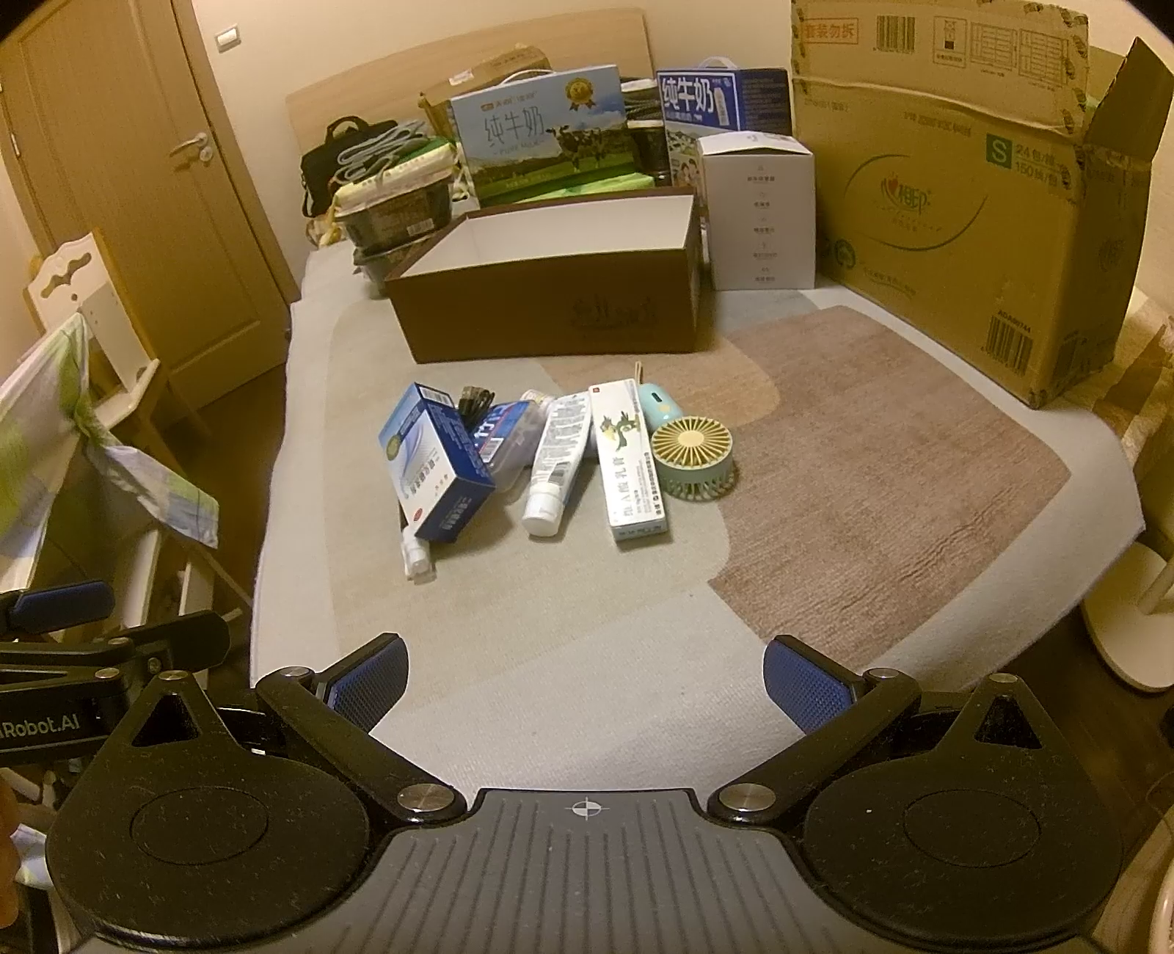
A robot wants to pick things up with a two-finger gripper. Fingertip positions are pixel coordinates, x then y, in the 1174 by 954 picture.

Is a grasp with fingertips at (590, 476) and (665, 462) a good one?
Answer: Yes

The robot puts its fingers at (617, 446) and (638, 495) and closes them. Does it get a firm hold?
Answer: No

